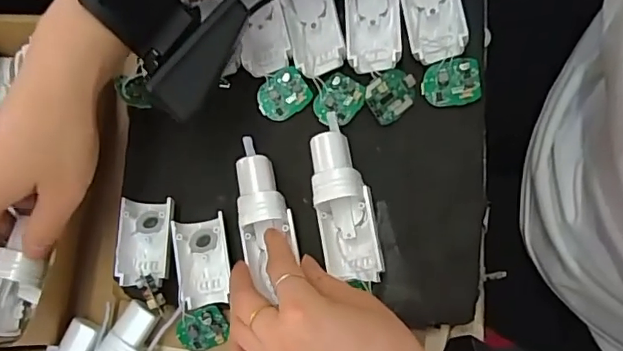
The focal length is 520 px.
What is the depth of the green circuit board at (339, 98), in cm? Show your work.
Edge pixels: (339, 71), (339, 125)
Actual size ~ 3.6 cm
Apparent size = 125 - 71 = 54 px
Depth = focal length * actual size / apparent size = 520 * 3.6 / 54 = 34.7 cm
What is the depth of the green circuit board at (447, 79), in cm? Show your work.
Edge pixels: (420, 82), (481, 82)
Actual size ~ 4.0 cm
Apparent size = 481 - 420 = 61 px
Depth = focal length * actual size / apparent size = 520 * 4.0 / 61 = 34.1 cm
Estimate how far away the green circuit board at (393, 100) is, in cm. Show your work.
Edge pixels: (390, 69), (390, 124)
Actual size ~ 3.6 cm
Apparent size = 124 - 69 = 55 px
Depth = focal length * actual size / apparent size = 520 * 3.6 / 55 = 34.0 cm
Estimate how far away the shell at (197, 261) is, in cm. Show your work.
Edge pixels: (197, 222), (206, 305)
Actual size ~ 5.4 cm
Apparent size = sqrt((206 - 197)**2 + (305 - 222)**2) = 83 px
Depth = focal length * actual size / apparent size = 520 * 5.4 / 83 = 33.8 cm
